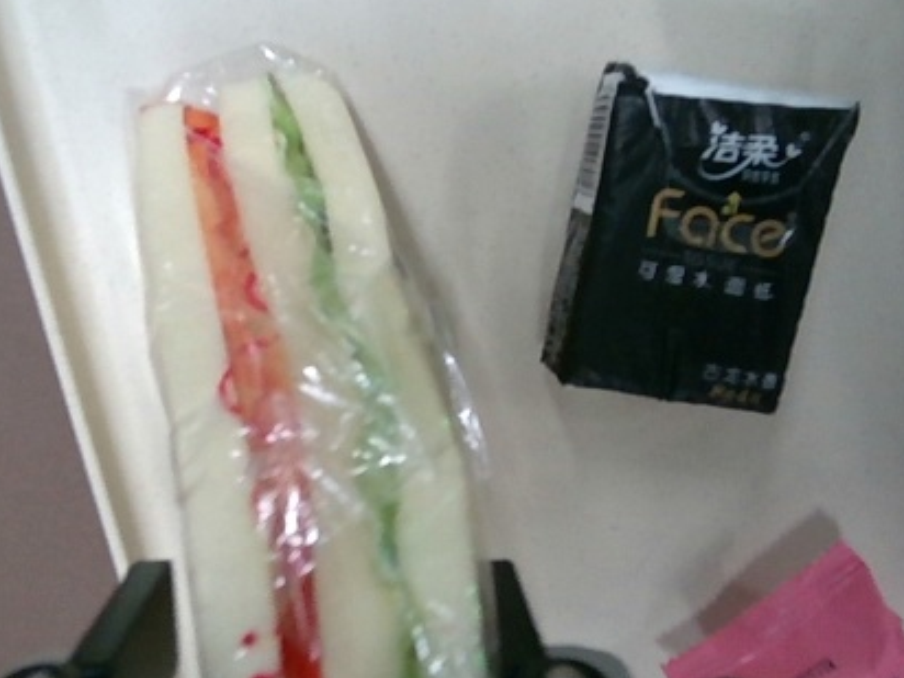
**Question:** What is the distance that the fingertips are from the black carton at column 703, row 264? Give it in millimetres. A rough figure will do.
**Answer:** 101

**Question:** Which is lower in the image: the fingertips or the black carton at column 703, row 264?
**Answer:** the fingertips

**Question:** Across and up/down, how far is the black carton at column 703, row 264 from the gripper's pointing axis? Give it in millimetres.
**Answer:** 77 to the right and 58 up

